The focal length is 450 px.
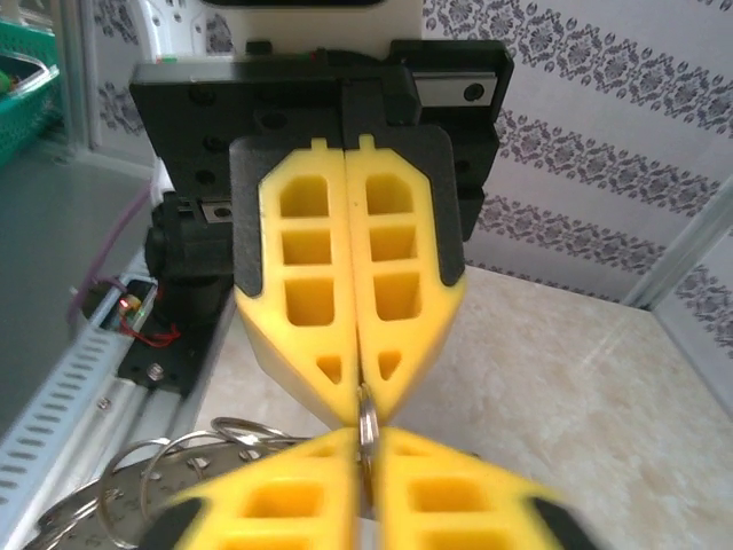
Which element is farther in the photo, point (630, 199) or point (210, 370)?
point (630, 199)

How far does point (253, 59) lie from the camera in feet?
0.376

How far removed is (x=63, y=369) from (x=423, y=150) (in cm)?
42.2

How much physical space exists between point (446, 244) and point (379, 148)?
0.028m

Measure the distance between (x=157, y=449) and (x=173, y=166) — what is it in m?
0.319

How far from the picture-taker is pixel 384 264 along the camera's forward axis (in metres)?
0.098

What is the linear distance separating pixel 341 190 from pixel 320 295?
0.078ft

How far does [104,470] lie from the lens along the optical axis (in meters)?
0.334

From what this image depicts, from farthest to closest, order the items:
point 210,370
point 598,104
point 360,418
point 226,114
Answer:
point 598,104, point 210,370, point 226,114, point 360,418

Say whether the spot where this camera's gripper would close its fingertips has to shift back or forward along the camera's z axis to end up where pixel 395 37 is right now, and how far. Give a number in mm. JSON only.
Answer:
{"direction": "forward", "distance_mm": 32}

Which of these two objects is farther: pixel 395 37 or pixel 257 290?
pixel 395 37

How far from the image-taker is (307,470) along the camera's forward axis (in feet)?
0.236

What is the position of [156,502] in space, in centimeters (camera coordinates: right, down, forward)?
(-15.6, 16.5, 33.0)

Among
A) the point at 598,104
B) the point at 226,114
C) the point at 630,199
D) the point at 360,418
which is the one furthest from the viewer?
the point at 630,199

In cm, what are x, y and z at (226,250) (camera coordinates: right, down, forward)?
(-12.5, -2.6, 40.1)

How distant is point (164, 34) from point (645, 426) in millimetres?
687

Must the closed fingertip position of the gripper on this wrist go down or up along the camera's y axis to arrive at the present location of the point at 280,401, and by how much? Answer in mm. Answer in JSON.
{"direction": "down", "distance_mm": 83}

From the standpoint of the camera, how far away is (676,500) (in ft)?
1.612

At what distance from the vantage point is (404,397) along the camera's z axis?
0.095m

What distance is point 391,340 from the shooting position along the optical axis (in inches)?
3.69

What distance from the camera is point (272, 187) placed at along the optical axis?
10.0cm

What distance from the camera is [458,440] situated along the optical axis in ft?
1.536

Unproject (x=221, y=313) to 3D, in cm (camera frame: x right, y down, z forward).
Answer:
(-16.0, 3.7, 49.7)

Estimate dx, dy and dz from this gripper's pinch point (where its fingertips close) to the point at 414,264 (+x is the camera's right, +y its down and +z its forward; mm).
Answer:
(10, -39, 5)

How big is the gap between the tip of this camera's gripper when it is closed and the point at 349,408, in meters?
0.011

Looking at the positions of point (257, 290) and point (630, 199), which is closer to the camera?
point (257, 290)

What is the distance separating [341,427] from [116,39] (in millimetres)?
705
